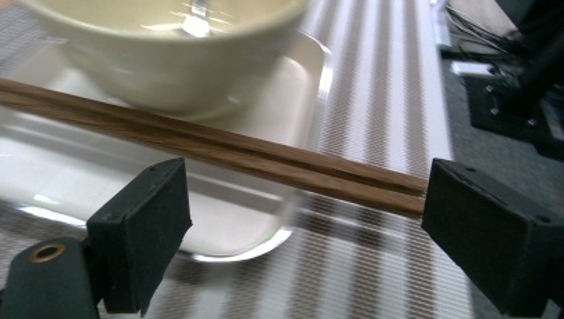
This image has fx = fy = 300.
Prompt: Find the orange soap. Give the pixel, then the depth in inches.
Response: can't see any orange soap

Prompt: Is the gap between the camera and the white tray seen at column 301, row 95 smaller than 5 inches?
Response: no

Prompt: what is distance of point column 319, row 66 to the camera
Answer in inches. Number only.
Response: 7

